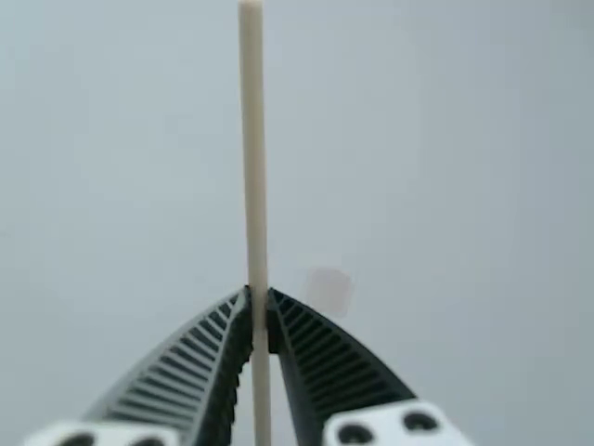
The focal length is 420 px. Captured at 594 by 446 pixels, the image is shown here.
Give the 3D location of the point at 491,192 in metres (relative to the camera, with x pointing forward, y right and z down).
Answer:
(0.527, 0.246, -0.038)

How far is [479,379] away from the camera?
54.4 cm

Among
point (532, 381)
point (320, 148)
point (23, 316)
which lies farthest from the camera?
point (532, 381)

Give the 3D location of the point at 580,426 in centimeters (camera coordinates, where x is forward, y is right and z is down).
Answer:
(58.2, 39.9, 28.4)

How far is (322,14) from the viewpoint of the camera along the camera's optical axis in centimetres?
47.1

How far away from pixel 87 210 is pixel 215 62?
20.2 cm

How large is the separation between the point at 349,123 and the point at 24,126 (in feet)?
1.084

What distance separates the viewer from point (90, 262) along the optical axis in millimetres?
412

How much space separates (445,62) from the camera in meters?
0.498

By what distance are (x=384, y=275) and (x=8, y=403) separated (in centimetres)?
40.6

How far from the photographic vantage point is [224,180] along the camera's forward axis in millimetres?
453

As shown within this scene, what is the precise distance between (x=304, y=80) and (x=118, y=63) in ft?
0.637

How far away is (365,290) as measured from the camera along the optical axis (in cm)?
49.8

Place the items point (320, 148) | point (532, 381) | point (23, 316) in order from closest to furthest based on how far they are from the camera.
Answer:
point (23, 316), point (320, 148), point (532, 381)

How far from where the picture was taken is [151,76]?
431 mm

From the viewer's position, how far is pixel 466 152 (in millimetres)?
515

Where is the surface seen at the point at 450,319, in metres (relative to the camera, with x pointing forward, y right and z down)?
(0.529, 0.195, 0.120)

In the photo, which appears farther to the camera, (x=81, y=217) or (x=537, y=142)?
(x=537, y=142)

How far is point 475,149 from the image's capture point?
51.7 centimetres

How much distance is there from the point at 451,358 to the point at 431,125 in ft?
0.953

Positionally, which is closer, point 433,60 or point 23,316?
point 23,316

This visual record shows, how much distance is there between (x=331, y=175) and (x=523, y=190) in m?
0.254

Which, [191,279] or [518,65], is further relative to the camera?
[518,65]
